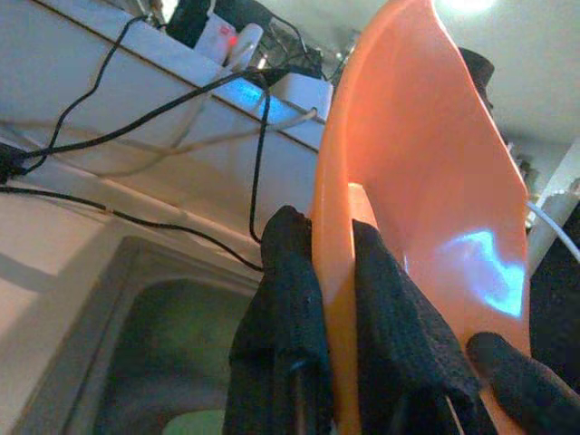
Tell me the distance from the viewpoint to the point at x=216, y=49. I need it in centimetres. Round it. around 50 cm
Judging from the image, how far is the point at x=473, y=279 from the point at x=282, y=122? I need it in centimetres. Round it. around 35 cm
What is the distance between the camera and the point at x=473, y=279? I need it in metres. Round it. around 0.22 m
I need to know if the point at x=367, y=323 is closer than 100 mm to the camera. yep
